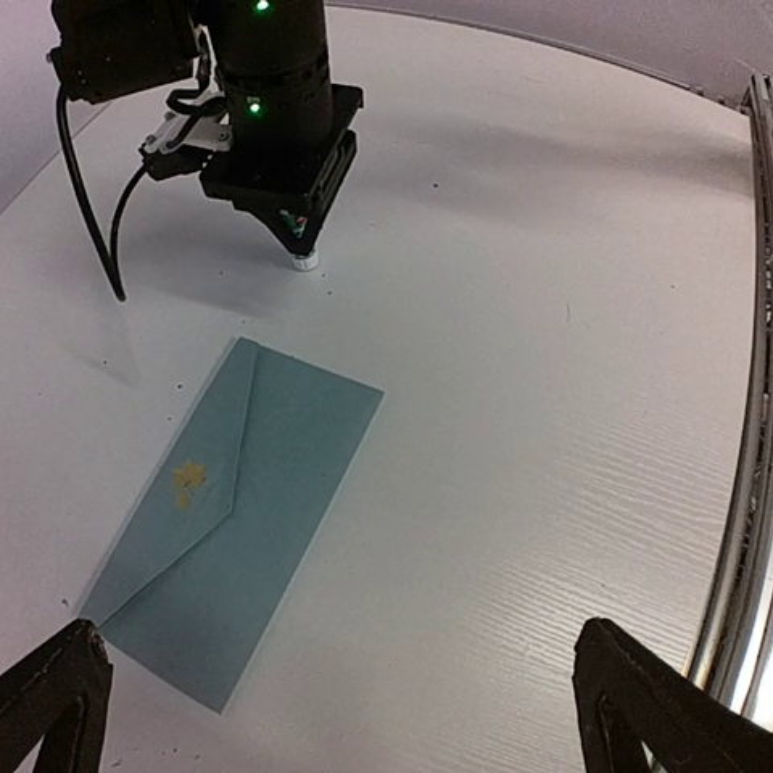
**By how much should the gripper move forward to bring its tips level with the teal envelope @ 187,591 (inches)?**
The teal envelope @ 187,591: 6.1 in.

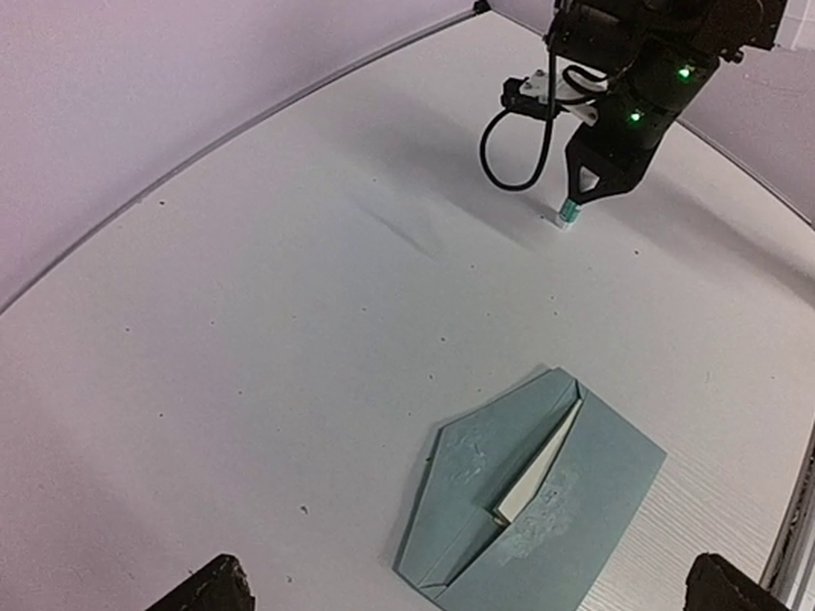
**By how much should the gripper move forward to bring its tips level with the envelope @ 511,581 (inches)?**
The envelope @ 511,581: 7.0 in.

